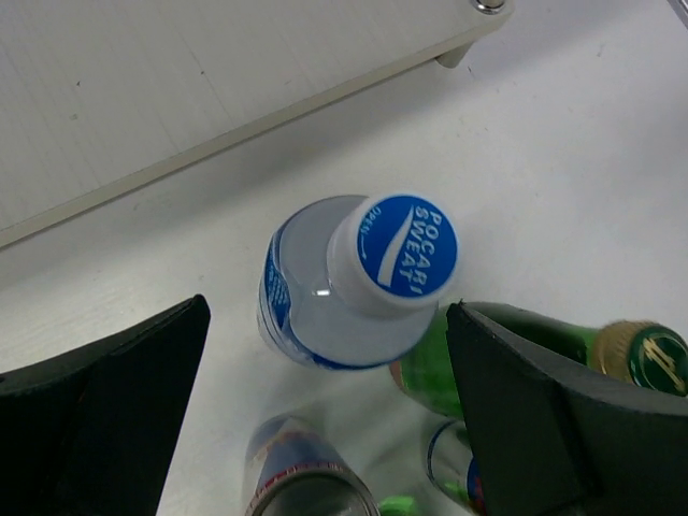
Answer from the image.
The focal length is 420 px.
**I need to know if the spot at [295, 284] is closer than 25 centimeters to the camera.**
yes

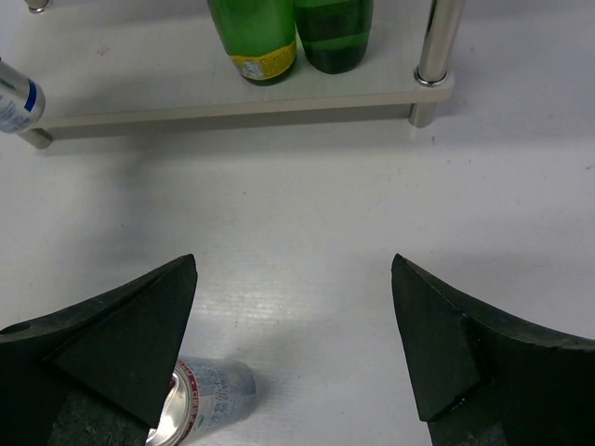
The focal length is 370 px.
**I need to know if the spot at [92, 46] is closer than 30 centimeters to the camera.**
no

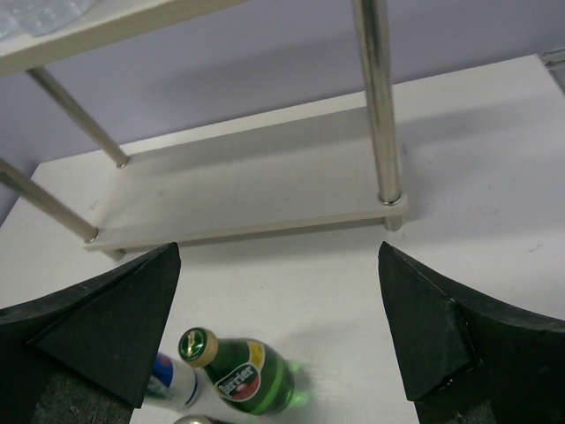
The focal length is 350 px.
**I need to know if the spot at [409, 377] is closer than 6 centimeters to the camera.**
no

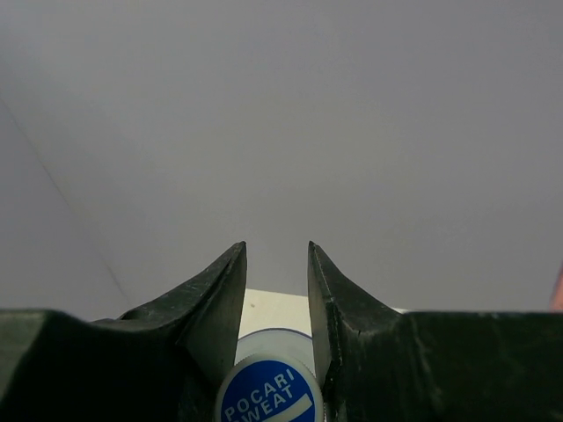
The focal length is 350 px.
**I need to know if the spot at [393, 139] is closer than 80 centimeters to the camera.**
yes

